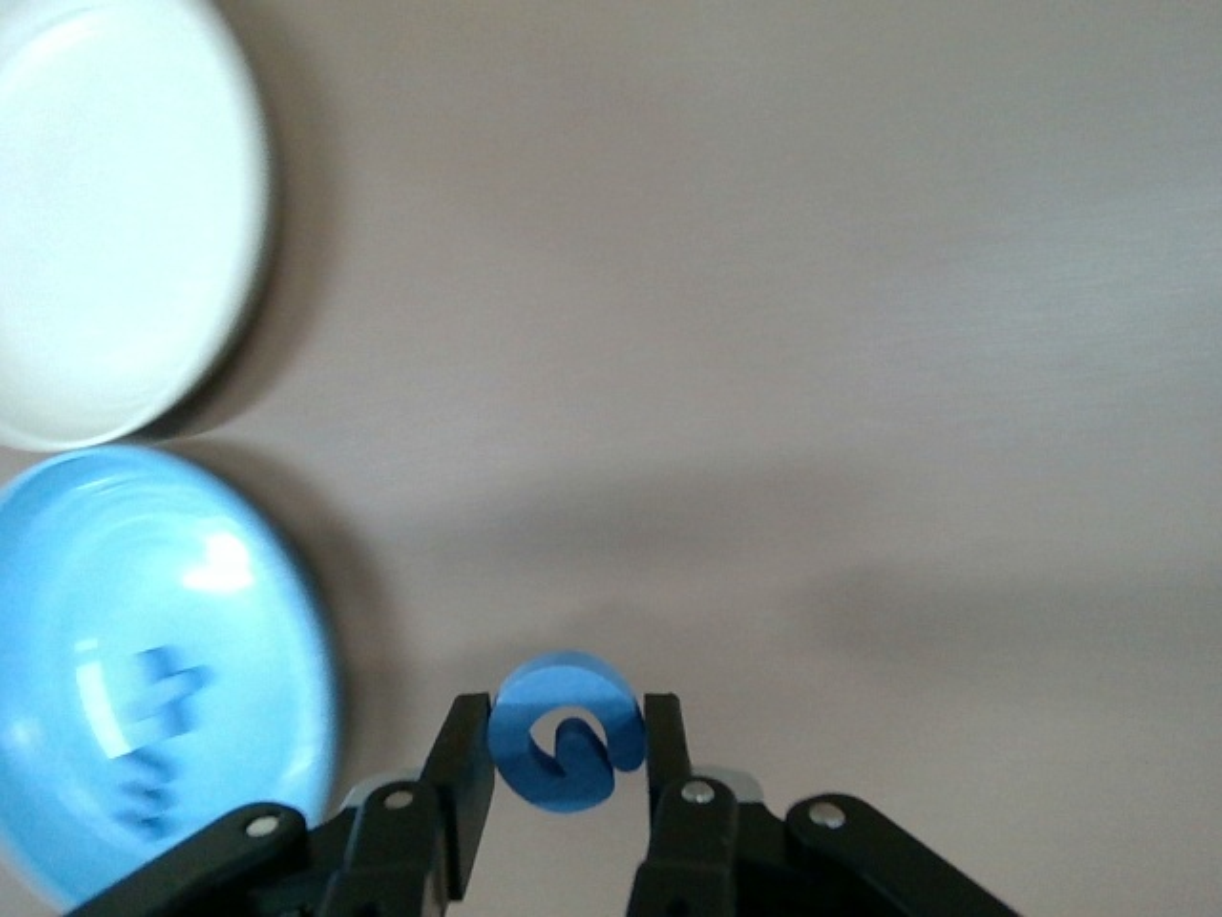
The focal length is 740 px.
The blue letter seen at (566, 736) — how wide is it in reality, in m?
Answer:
About 0.030 m across.
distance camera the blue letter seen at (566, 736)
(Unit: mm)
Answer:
It's about 145 mm away.
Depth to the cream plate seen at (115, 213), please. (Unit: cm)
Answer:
It's about 30.5 cm away.
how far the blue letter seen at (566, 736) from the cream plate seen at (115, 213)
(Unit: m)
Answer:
About 0.300 m, straight-line.
